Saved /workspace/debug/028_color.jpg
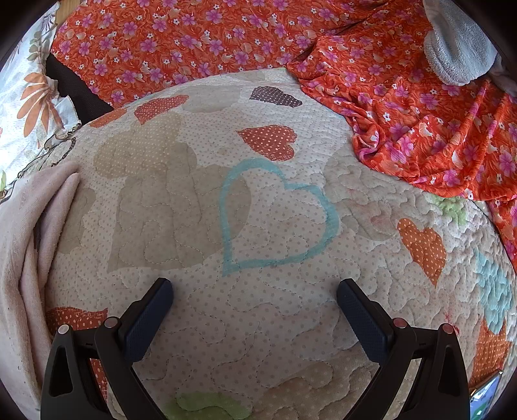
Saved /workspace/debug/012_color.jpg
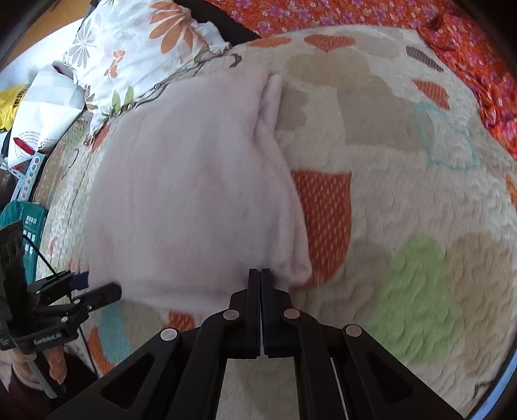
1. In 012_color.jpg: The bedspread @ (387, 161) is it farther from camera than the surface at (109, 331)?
No.
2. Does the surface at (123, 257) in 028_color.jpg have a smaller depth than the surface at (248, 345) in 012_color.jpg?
No.
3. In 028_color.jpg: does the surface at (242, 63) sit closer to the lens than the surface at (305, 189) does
No.
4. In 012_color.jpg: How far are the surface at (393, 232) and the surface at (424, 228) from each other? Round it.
Roughly 1 in.
